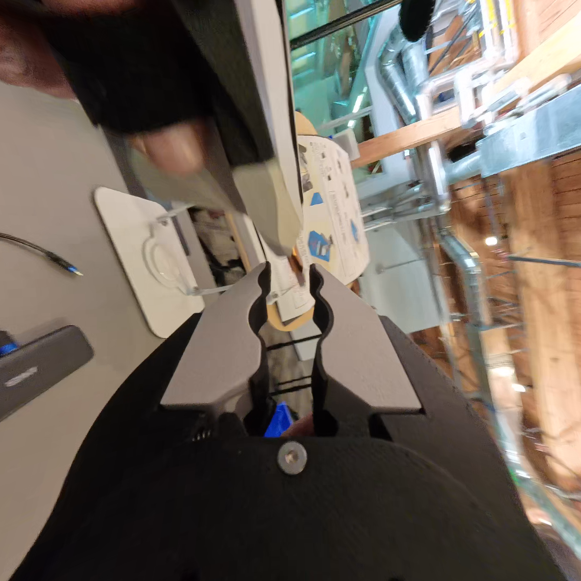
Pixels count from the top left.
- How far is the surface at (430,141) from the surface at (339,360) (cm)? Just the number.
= 329.6
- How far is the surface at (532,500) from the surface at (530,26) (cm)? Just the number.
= 525.1
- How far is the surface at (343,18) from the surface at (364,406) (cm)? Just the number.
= 200.3
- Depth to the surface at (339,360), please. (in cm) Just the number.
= 7.6
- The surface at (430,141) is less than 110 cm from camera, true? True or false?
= false
